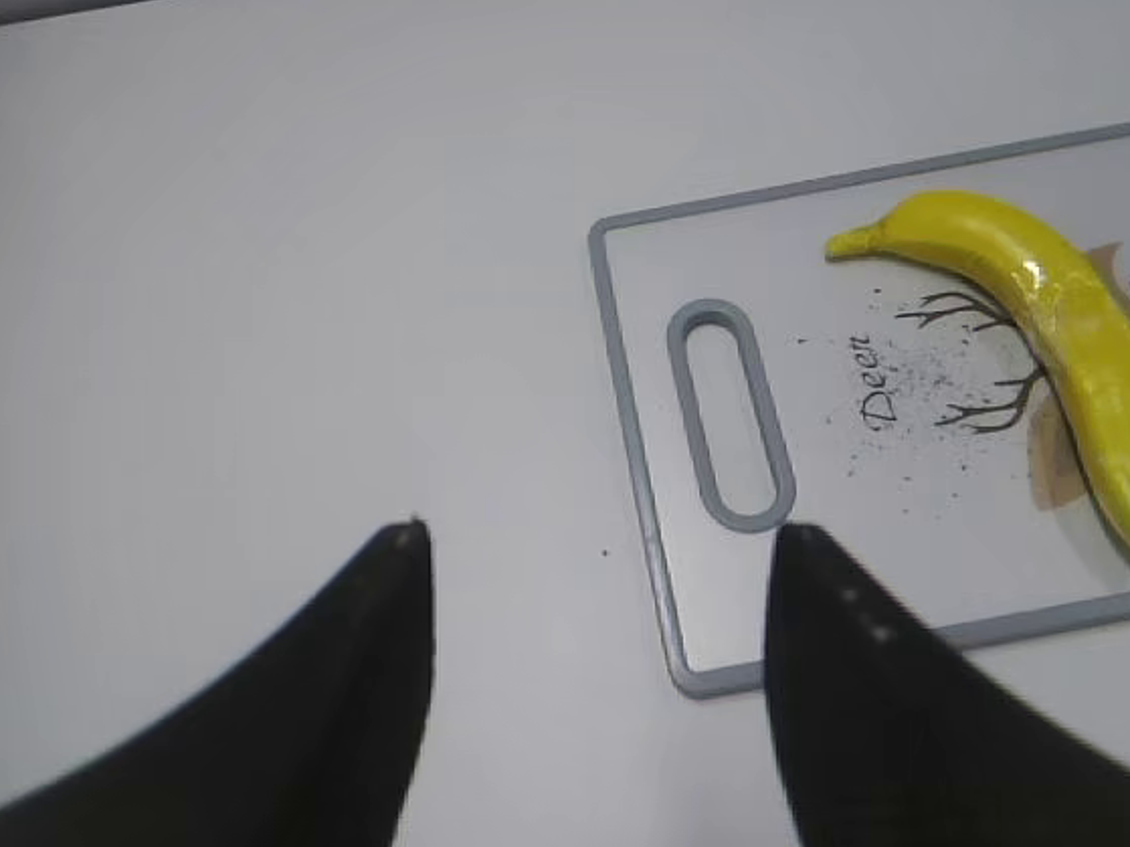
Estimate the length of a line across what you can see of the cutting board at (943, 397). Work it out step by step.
Physical span ≈ 22.5 cm
Edges: (901, 164), (988, 641)
Apparent span = sqrt((988 - 901)^2 + (641 - 164)^2) = 485 px
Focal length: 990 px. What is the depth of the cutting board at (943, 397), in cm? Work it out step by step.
Distance = focal length * physical span / apparent span = 990 * 22.5 / 485 = 45.9 cm
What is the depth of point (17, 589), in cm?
43.7
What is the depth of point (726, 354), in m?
0.454
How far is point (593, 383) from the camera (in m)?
0.455
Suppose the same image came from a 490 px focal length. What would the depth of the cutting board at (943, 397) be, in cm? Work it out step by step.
Distance = focal length * physical span / apparent span = 490 * 22.5 / 485 = 22.7 cm
